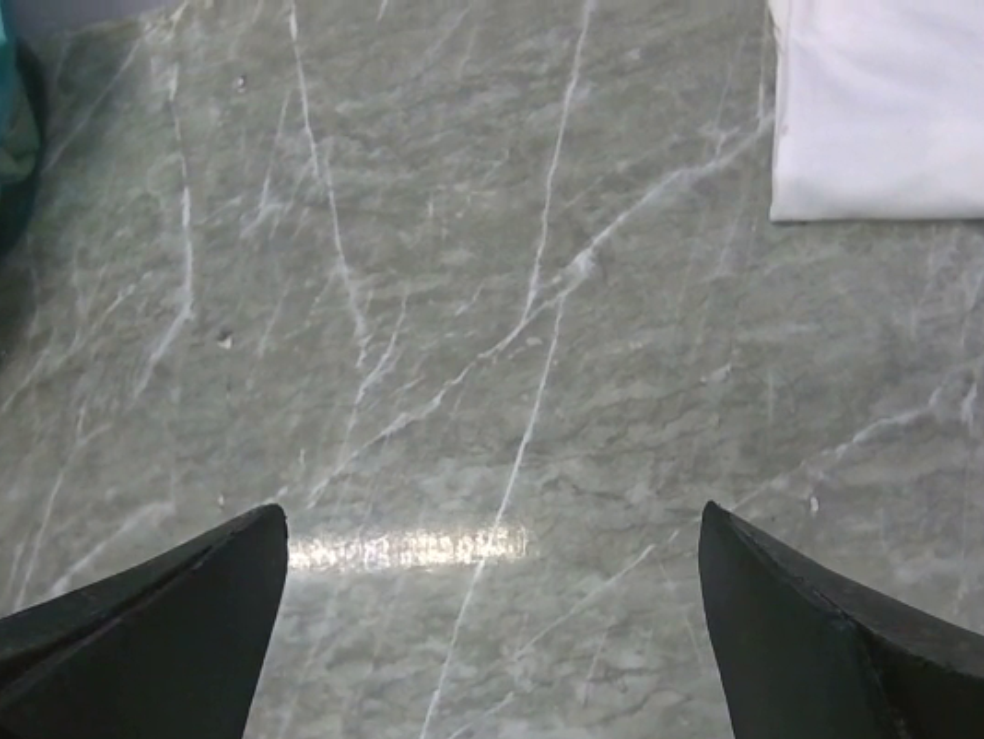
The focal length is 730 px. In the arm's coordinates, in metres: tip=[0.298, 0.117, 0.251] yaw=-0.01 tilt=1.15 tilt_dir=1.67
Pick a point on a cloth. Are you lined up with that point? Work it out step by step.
Cloth: at (927, 109)
Spot straight below the gripper: (619, 592)
Error right in the image: about 0.173 m
Error up in the image: about 0.243 m
Image right, in the arm's axes = (cos(yaw), sin(yaw)) = (cos(-0.01), sin(-0.01)) = (1.000, -0.010)
Image up, in the arm's axes = (-sin(yaw), cos(yaw)) = (0.010, 1.000)
Move = error right * image right + error up * image up = 0.173 * (1.000, -0.010) + 0.243 * (0.010, 1.000) = (0.175, 0.241) m
Target = tip + move = (0.298, 0.117) + (0.175, 0.241) = (0.473, 0.358) m
Length of the move = sqrt(0.175^2 + 0.241^2) = 0.298 m
Lined up (within 0.02 m)? 0.298 >= 0.02, so no
